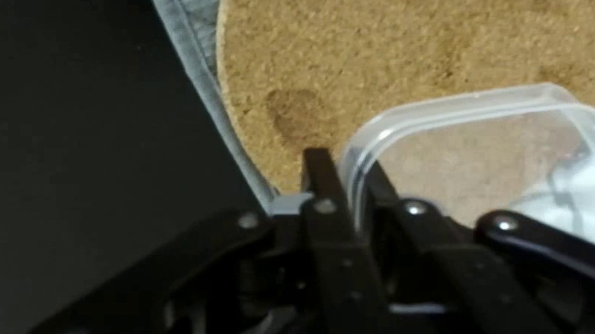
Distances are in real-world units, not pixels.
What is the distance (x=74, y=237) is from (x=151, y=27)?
10.7 cm

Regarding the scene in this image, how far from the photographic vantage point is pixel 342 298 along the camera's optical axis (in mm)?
90

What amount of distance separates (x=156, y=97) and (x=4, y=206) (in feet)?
0.279

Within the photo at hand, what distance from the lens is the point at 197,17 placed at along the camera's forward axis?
21.1cm

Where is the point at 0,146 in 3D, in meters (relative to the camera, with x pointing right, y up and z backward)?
(-0.126, 0.009, -0.220)

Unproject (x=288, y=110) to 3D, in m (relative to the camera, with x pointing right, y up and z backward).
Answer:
(-0.004, 0.024, -0.226)

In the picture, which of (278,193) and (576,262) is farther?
(278,193)

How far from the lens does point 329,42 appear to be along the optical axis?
0.714 feet

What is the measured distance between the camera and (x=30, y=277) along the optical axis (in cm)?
25.5

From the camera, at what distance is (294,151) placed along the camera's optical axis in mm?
235

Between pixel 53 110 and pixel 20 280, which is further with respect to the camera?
pixel 20 280

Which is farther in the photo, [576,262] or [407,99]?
[407,99]

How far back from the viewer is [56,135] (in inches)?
8.86

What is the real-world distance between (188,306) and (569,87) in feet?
0.697

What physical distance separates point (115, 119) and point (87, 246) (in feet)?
0.222

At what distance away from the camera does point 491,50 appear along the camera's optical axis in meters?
0.235

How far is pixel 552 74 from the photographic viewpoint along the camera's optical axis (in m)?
0.247

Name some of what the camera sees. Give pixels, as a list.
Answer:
- clear lunch box (481, 168)
